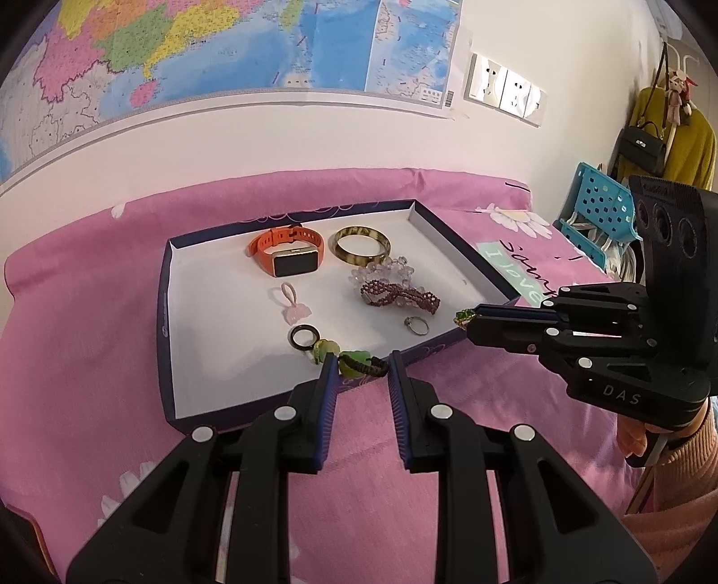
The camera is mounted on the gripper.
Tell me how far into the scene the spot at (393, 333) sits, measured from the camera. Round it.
Approximately 22 cm.

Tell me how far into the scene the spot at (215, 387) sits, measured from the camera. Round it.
Approximately 16 cm.

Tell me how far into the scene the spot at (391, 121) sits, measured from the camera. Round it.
Approximately 34 cm.

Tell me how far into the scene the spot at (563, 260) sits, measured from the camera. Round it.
Approximately 37 cm.

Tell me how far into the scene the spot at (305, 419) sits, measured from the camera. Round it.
Approximately 8 cm.

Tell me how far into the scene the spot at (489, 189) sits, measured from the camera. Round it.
Approximately 49 cm.

